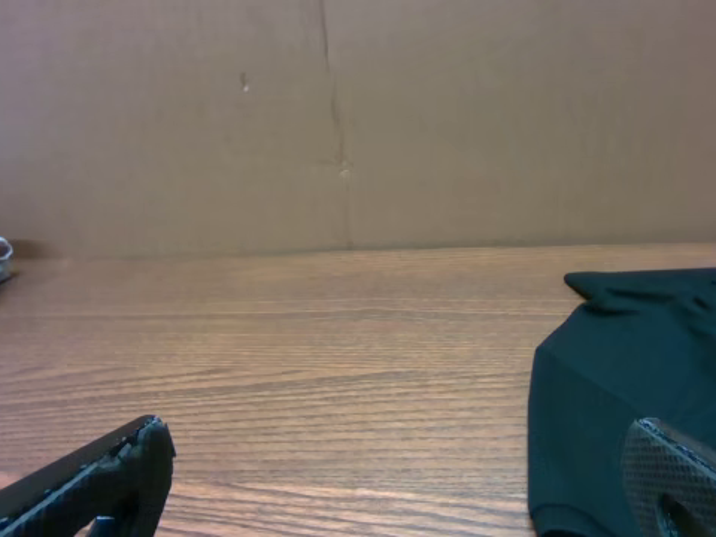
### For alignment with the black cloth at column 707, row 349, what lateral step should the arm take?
About 25.2 cm right.

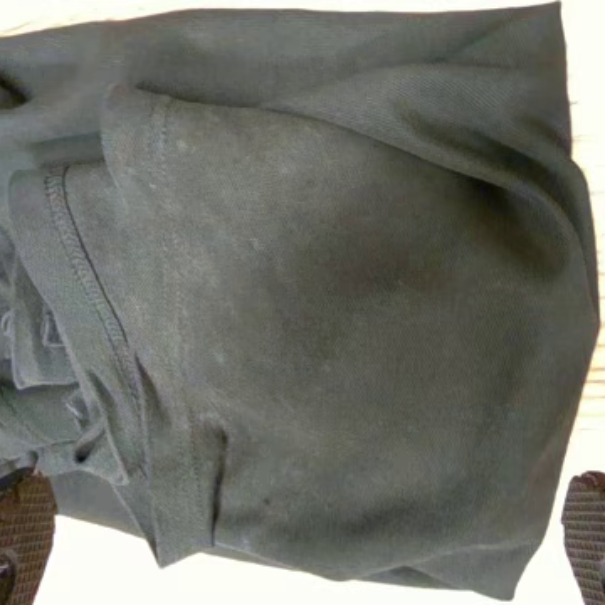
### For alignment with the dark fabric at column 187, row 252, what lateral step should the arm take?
About 4.1 cm left.

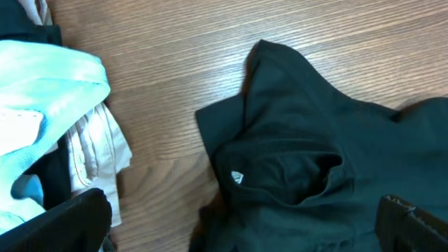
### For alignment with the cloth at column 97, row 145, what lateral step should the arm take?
About 15.1 cm left.

